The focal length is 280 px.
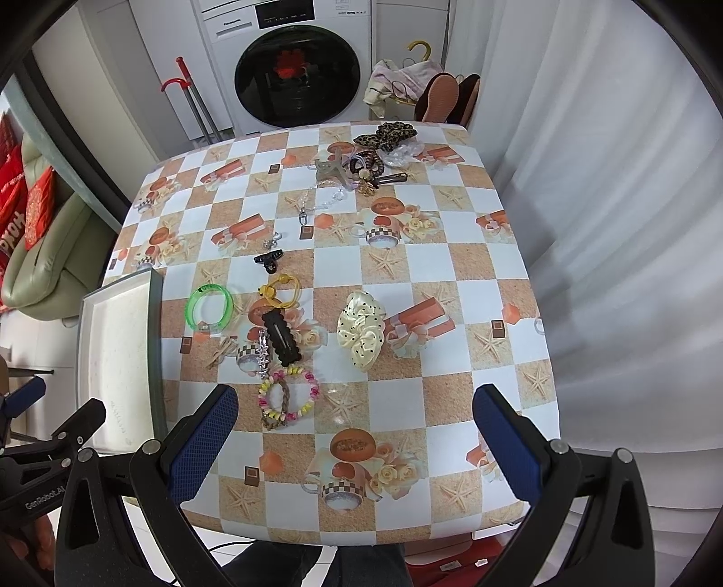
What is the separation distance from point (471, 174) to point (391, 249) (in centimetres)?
24.6

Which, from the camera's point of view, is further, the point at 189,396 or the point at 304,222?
the point at 304,222

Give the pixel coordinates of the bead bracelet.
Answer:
(311, 393)

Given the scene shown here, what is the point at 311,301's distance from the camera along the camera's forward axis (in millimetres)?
367

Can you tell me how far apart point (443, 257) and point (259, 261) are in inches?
10.51

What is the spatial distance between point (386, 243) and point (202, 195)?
1.216ft

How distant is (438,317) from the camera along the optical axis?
35.4 centimetres

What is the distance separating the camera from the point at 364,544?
24.3 cm

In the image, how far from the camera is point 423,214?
16.35 inches

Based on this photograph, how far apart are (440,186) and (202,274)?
0.423m

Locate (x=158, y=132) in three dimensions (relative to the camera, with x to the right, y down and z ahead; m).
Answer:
(-0.758, -0.683, 0.708)

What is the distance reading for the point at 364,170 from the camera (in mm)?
429

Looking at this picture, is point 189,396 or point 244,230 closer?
point 189,396

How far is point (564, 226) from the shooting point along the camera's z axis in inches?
18.76

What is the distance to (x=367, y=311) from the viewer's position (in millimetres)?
309

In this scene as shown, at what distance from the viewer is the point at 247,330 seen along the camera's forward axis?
0.355 meters

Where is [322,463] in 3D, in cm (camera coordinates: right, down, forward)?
(-3.7, 18.2, 29.2)

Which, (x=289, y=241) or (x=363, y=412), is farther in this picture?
(x=289, y=241)
